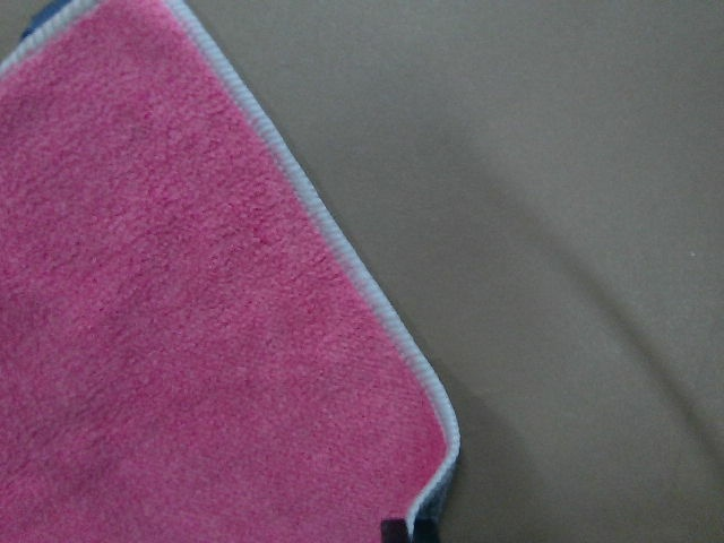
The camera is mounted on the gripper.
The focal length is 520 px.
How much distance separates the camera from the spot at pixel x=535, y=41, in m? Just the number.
0.169

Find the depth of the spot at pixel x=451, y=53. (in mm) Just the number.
171

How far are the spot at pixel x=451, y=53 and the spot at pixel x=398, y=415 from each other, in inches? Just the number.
4.7

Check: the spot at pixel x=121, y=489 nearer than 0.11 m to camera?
No

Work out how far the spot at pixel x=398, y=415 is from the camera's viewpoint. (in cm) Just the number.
17.3

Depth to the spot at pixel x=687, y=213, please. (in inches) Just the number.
6.6

